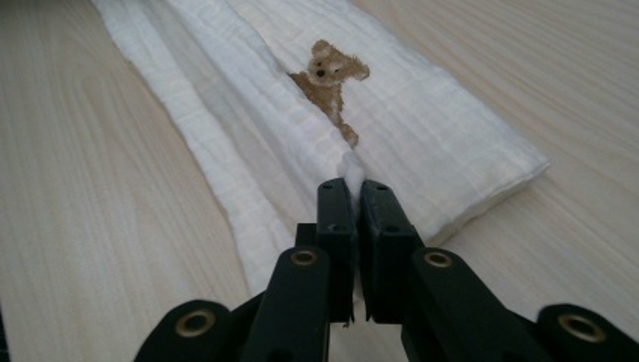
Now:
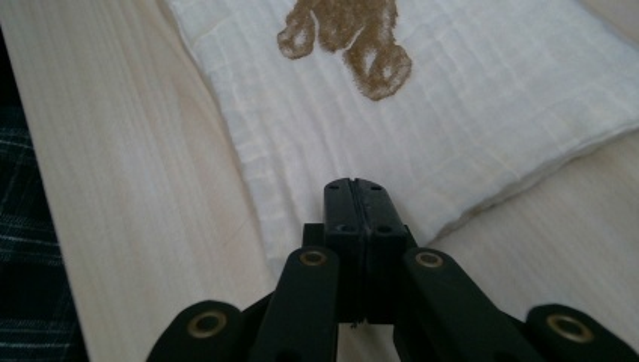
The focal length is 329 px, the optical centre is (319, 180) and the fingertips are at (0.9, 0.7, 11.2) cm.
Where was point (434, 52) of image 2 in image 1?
[375, 127]
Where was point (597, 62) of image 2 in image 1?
[496, 132]
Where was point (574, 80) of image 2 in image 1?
[483, 144]
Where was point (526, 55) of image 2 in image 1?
[446, 126]
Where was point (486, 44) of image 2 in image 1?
[414, 119]
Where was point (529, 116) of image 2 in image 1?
[455, 170]
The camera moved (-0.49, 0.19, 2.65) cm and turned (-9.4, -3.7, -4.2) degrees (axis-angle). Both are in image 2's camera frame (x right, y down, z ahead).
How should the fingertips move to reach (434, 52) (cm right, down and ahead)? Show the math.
Same point in image 1: (375, 127)
Lens distortion: small
With the camera's turn undone = (375, 127) rotated by (9.4, 3.7, 4.2) degrees = (406, 74)
Shift in x = 406 - 434 = -28 px
Pixels from centre = 406 - 319 = 87 px
Depth = (focal length · move right - pixels from centre · move ahead) / shift = (329 · (-0.49) - 87 · 2.65) / (-28) = (-161.21 - 230.55) / (-28) = -391.76 / (-28) = 14.0 cm
Right of the camera = (x - centre x) · depth / focal length = (434 - 319) · 14.0 / 329 = 4.9 cm
Down from the camera = (y - centre y) · depth / focal length = (52 - 180) · 14.0 / 329 = -5.4 cm
Offset = (right, down, depth) - fingertips = (4.9, -5.4, 14.0) - (0.9, 0.7, 11.2) = (4.0, -6.1, 2.8) cm
Between the fingers? no
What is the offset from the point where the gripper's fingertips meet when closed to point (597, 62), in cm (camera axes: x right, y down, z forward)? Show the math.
Same point in image 1: (496, 132)
Lens distortion: small
With the camera's turn undone = (496, 132) rotated by (9.4, 3.7, 4.2) degrees = (537, 87)
Shift in x = 537 - 597 = -60 px
Pixels from centre = 537 - 319 = 218 px
Depth = (focal length · move right - pixels from centre · move ahead) / shift = (329 · (-0.49) - 218 · 2.65) / (-60) = (-161.21 - 577.7) / (-60) = -738.91 / (-60) = 12.3 cm
Right of the camera = (x - centre x) · depth / focal length = (597 - 319) · 12.3 / 329 = 10.4 cm
Down from the camera = (y - centre y) · depth / focal length = (62 - 180) · 12.3 / 329 = -4.4 cm
Offset = (right, down, depth) - fingertips = (10.4, -4.4, 12.3) - (0.9, 0.7, 11.2) = (9.5, -5.1, 1.1) cm
Between the fingers? no
